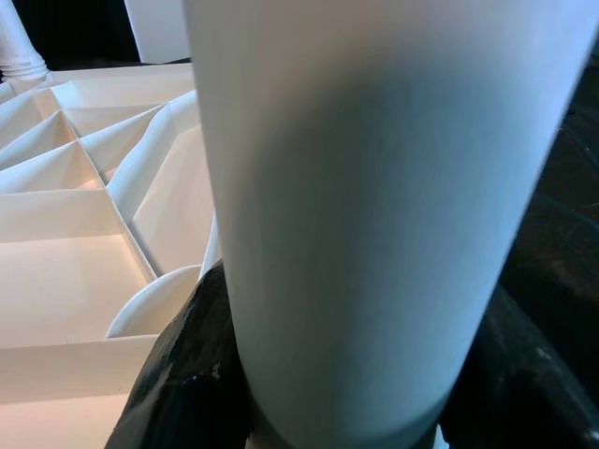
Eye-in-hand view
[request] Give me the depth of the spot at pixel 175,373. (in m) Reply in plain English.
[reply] In camera coordinates, the spot at pixel 175,373 has a depth of 0.056 metres.
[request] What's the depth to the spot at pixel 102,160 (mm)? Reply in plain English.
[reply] The camera is separated from the spot at pixel 102,160 by 248 millimetres.
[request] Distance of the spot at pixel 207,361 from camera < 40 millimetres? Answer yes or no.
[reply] No.
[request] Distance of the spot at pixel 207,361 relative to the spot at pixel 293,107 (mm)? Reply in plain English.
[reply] The spot at pixel 207,361 lies at a distance from the spot at pixel 293,107 of about 39 millimetres.
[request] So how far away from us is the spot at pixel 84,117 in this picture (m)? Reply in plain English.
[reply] Measured from the camera, the spot at pixel 84,117 is 0.304 metres away.
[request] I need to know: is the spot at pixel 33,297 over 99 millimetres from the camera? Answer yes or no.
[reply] Yes.
